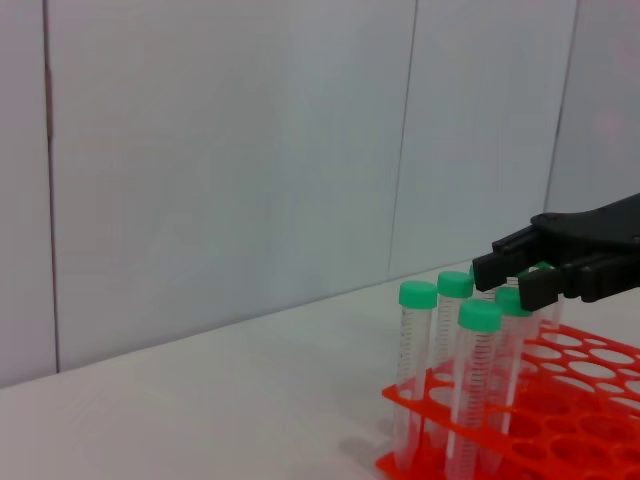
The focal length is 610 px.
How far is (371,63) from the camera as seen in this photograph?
615 mm

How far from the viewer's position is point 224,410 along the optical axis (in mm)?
420

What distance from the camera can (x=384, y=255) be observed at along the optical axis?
2.315 ft

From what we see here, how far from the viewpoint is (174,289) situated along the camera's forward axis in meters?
0.521

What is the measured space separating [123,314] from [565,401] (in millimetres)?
331

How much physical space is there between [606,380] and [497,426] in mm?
106

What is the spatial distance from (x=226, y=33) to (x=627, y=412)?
1.287 feet

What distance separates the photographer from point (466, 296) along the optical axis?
35.9cm

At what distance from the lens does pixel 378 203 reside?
0.675 m

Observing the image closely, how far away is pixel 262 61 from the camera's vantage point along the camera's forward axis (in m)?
0.525

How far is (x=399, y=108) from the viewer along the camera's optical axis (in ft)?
2.165

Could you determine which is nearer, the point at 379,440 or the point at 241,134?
the point at 379,440

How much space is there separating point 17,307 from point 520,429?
1.125 feet

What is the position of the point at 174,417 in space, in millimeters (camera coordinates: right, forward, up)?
(-92, 407, -116)

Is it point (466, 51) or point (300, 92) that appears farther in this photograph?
point (466, 51)

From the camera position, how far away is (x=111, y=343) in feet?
1.619

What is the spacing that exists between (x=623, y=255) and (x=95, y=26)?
1.192ft

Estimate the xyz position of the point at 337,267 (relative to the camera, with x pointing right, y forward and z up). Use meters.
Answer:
(0.026, 0.656, -0.027)

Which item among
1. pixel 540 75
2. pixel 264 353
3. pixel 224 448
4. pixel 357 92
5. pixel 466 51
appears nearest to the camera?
pixel 224 448

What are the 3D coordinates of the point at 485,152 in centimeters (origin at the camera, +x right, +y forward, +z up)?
(22.4, 79.5, 11.7)

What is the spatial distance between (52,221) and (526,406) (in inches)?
13.37

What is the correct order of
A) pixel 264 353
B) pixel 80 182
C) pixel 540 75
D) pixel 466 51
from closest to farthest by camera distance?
pixel 80 182 < pixel 264 353 < pixel 466 51 < pixel 540 75
